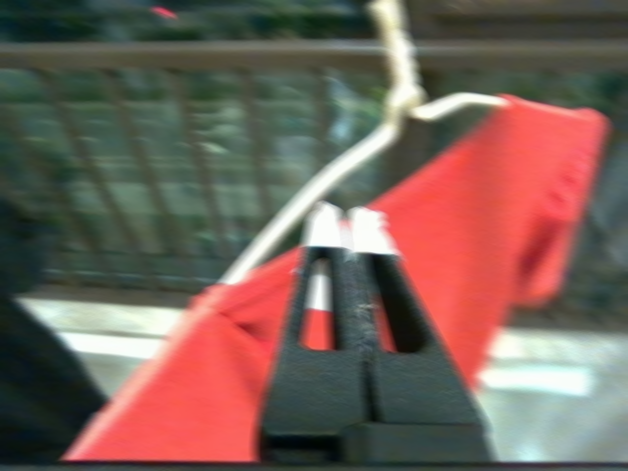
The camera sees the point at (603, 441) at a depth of 63.1 cm.
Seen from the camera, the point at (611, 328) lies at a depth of 115.2 cm.
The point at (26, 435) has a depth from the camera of 71.4 cm.
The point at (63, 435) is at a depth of 75.5 cm.
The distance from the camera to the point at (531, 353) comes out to 112.7 cm.
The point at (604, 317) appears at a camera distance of 114.5 cm.
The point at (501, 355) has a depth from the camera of 113.2 cm.
